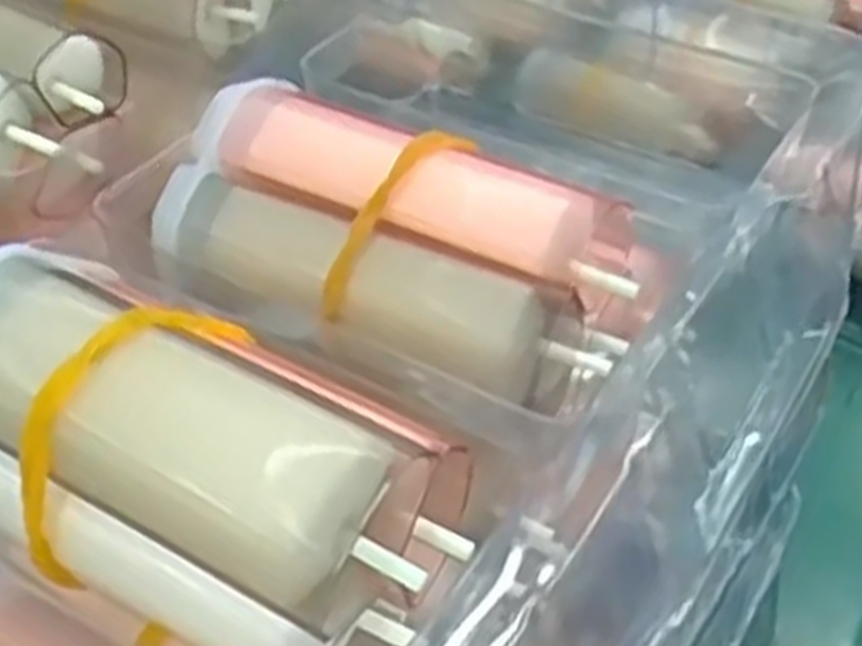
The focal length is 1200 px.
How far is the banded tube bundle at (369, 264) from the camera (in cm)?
17.2
